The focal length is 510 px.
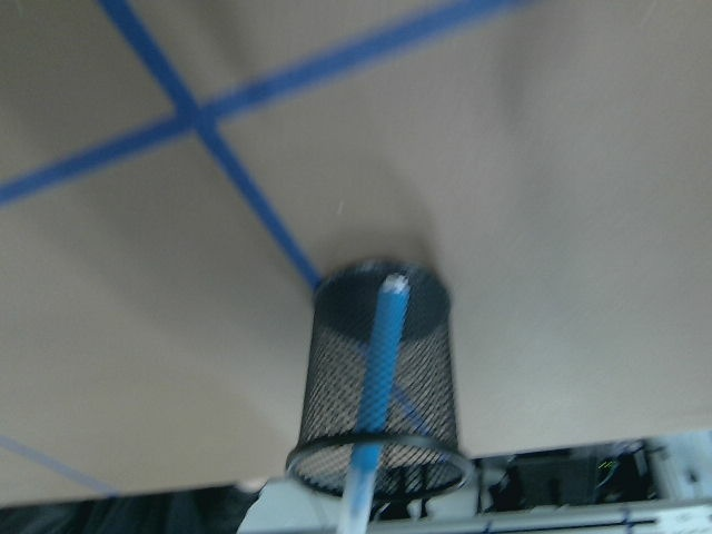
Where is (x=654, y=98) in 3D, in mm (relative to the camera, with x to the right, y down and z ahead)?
(117, -66, 201)

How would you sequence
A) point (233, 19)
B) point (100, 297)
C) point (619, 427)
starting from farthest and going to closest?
point (619, 427), point (100, 297), point (233, 19)

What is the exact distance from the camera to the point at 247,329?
0.322 meters

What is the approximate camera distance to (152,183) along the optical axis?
0.770 feet

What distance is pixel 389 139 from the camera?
216 millimetres

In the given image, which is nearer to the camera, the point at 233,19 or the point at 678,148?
the point at 233,19

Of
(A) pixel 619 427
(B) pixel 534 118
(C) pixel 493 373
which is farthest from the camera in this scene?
(A) pixel 619 427

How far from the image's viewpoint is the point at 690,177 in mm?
231

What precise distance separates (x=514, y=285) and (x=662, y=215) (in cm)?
8.0

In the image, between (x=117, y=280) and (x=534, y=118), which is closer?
(x=534, y=118)

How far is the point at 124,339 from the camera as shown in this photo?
331mm

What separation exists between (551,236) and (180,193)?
182mm

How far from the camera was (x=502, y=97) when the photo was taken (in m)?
0.201

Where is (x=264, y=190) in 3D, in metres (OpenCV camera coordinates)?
(-0.043, -0.034, 0.238)

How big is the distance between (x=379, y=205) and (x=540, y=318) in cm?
13.6

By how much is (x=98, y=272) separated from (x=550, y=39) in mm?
247

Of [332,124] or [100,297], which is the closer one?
[332,124]

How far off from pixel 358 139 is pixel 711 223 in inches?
7.09

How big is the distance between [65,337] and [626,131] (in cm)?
33.6

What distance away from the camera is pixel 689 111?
0.206 meters

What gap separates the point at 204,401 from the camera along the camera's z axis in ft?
1.286

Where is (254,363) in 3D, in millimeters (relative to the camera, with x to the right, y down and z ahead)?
(-70, 67, 351)

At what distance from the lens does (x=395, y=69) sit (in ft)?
0.635
